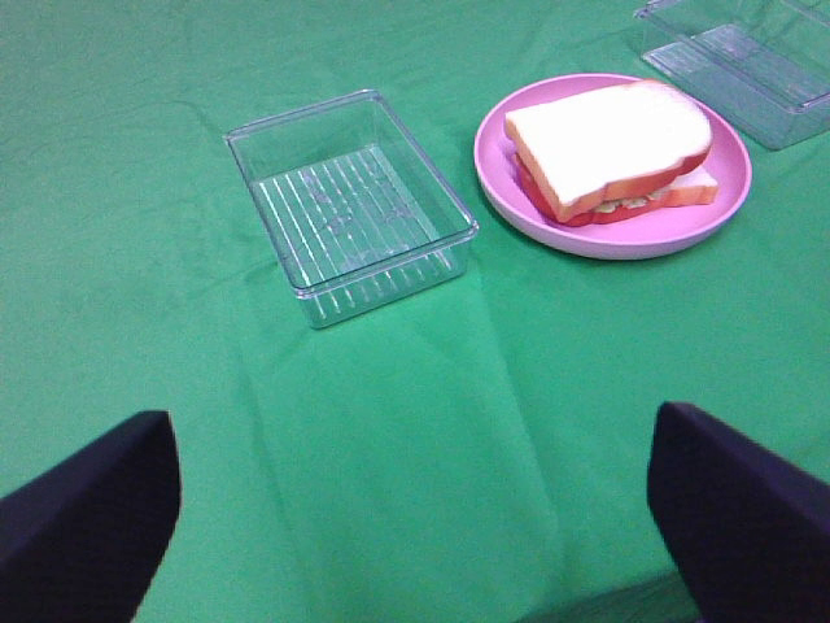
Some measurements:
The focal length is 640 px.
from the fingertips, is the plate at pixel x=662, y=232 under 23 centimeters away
no
